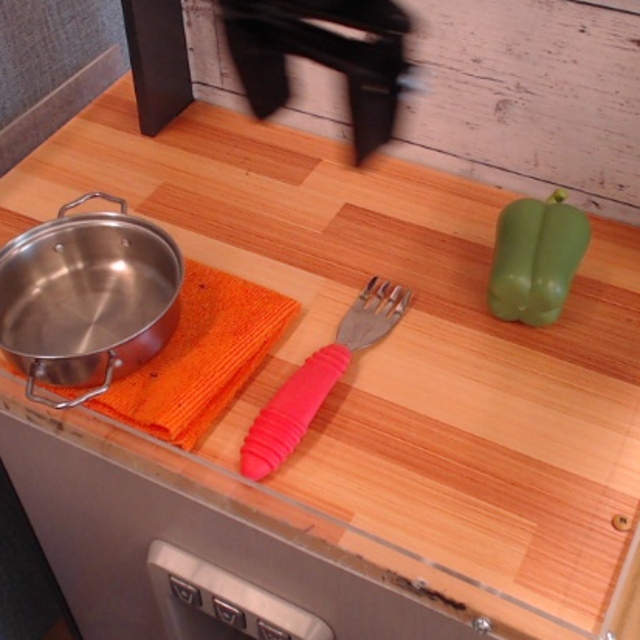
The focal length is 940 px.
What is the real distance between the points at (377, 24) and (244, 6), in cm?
7.5
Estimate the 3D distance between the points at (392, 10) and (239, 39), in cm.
7.5
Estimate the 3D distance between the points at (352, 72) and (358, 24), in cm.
1.8
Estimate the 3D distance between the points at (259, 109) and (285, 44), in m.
0.041
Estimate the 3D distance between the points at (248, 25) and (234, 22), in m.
0.007
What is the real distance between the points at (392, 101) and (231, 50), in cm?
7.2
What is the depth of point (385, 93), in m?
0.360
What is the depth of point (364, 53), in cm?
35.1
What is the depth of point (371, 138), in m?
0.370
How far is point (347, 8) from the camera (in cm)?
34.8
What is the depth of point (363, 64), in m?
0.348
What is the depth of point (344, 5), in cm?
35.0
